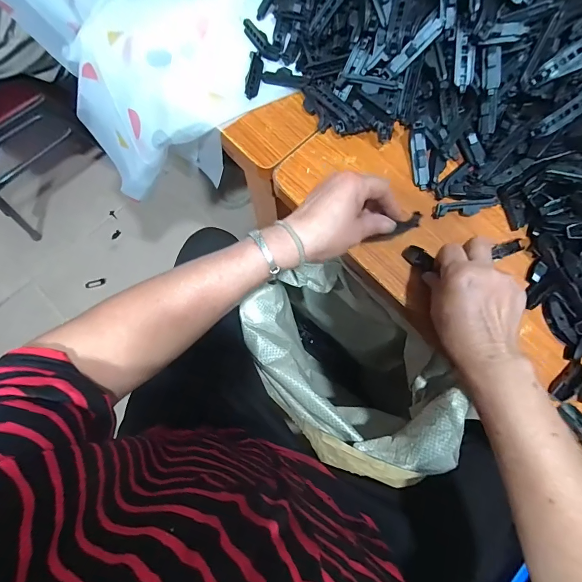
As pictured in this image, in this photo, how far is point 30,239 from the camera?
1.023m

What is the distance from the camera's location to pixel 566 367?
0.375 m

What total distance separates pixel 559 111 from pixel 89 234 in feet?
3.607

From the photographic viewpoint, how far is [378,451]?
1.468 feet

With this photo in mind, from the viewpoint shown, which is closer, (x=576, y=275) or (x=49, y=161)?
(x=576, y=275)

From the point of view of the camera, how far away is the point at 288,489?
0.342 meters

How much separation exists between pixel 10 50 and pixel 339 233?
745 mm

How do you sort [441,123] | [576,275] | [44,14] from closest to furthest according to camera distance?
[576,275] → [441,123] → [44,14]

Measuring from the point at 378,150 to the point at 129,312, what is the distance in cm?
34.3

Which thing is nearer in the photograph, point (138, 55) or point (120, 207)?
point (138, 55)

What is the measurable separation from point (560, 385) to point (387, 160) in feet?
1.022

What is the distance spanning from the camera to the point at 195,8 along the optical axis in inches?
18.00

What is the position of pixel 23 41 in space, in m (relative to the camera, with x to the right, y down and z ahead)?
(-0.491, -0.457, 0.647)

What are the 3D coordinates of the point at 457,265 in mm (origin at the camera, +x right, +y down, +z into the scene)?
(151, -23, 320)

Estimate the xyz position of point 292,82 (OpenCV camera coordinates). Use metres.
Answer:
(0.002, -0.263, 0.446)

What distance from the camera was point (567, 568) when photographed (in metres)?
0.232

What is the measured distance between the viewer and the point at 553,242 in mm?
384

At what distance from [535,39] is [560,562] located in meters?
0.470

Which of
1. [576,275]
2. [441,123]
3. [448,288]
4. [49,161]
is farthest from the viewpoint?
[49,161]

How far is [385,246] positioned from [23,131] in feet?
2.904

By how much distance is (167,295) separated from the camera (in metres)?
0.296

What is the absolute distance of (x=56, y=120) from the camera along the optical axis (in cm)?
84.1
